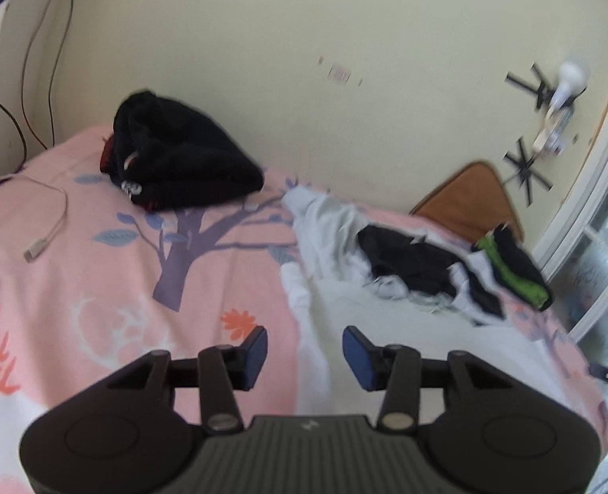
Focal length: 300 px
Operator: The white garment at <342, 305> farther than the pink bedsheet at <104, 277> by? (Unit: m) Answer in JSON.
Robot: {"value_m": 0.083}
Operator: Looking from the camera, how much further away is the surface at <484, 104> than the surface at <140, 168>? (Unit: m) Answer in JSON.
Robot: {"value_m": 0.208}
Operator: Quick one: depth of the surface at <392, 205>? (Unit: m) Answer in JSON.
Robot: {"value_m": 0.595}
